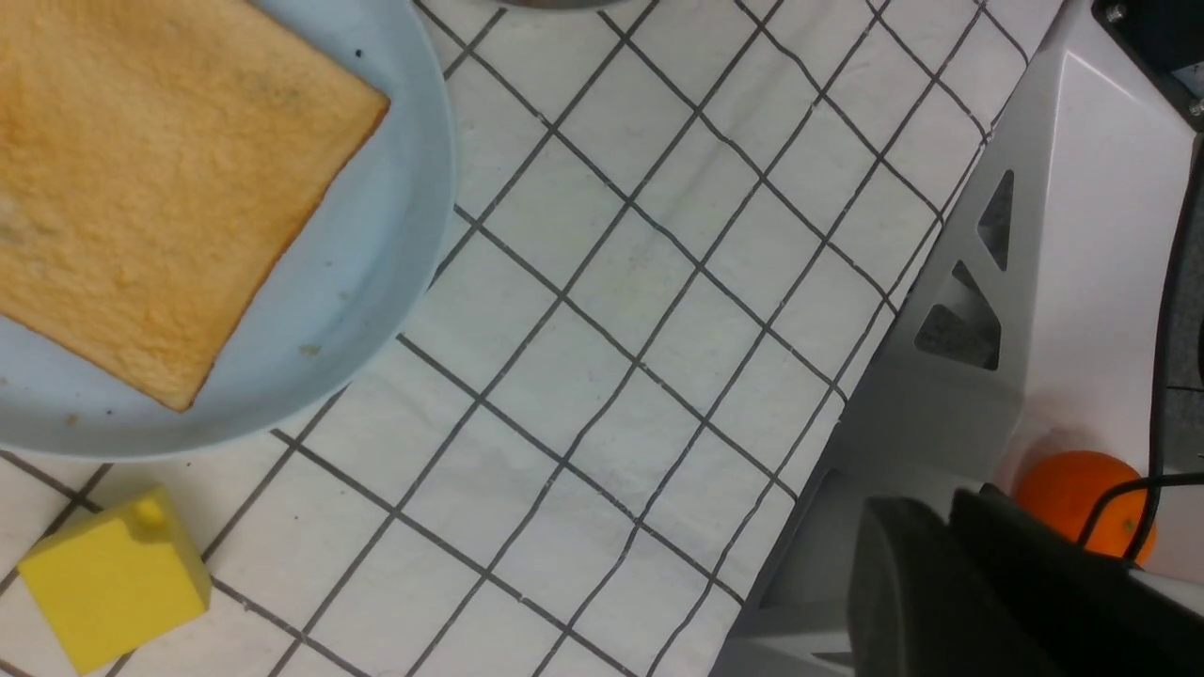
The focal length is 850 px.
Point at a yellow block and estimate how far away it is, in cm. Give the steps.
Pixel: (115, 574)
Endpoints: (86, 519), (149, 640)
Size in pixels = sqrt((149 - 86)**2 + (640 - 519)**2) = 136 px
True size ~ 4.0 cm
Depth = focal length * true size / size in pixels = 850 * 4.0 / 136 = 25.0 cm
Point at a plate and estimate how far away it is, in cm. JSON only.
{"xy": [349, 280], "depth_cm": 29.2}
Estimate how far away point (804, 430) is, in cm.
36.4
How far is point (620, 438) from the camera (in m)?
0.331
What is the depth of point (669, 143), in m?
0.341
